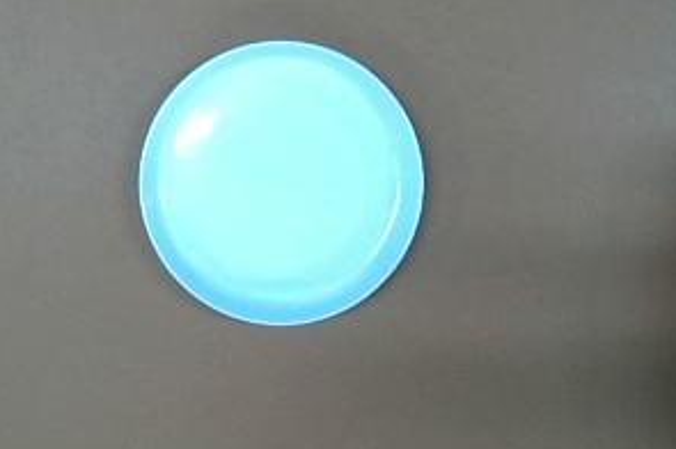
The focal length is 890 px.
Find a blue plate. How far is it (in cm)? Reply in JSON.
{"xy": [283, 184], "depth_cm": 59.5}
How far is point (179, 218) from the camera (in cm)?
59.5
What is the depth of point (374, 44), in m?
0.594
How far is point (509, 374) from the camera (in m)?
0.610
